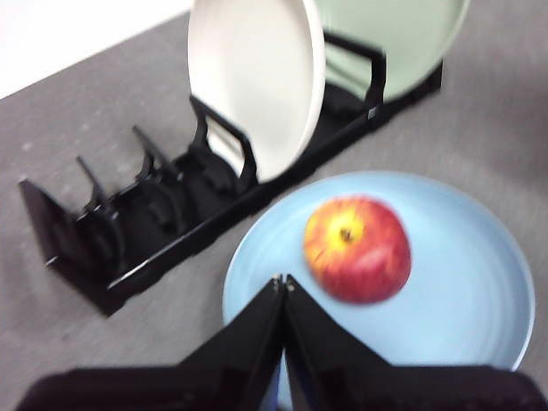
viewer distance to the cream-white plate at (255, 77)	37.3 cm
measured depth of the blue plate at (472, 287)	26.8 cm
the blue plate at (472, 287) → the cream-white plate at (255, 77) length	25.1 cm
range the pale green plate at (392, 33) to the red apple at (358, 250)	25.0 cm
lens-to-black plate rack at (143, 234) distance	35.8 cm
